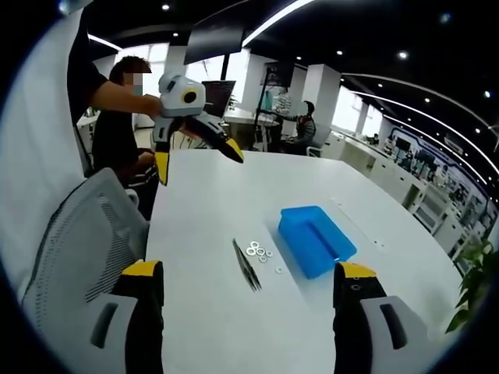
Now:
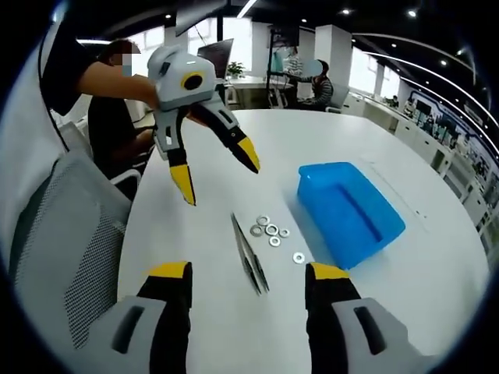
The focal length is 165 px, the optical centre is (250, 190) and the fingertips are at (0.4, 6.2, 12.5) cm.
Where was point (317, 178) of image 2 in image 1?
[294, 217]
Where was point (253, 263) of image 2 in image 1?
[250, 272]
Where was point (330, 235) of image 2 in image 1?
[300, 256]
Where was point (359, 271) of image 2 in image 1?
[320, 281]
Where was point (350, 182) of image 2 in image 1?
[317, 220]
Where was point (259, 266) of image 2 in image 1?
[254, 274]
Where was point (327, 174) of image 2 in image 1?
[301, 215]
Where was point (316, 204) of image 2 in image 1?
[292, 235]
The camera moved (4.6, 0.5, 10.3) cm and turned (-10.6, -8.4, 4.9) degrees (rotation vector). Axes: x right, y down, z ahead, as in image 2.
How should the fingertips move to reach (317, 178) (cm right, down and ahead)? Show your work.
In image 1: (294, 217)
Lens distortion: small
With the camera's turn undone = (294, 217) rotated by (10.6, 8.4, -4.9) degrees = (321, 182)
Shift in x = 321 - 317 = 4 px, too small to triangulate
Depth by eye ~ 26.9 cm
Right of the camera ~ 11.7 cm
Down from the camera ~ -2.0 cm
From the fingertips = (right, down, depth) - fingertips = (11.7, -2.0, 26.9) - (0.4, 6.2, 12.5) = (11.3, -8.2, 14.4) cm
Between the fingers? no
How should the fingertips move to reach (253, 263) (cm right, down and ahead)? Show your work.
In image 1: (250, 272)
Lens distortion: too large to triangulate
Depth by eye ~ 18.6 cm
Right of the camera ~ 0.3 cm
Down from the camera ~ 8.8 cm
From the fingertips = (right, down, depth) - fingertips = (0.3, 8.8, 18.6) - (0.4, 6.2, 12.5) = (-0.1, 2.6, 6.1) cm
Between the fingers? no
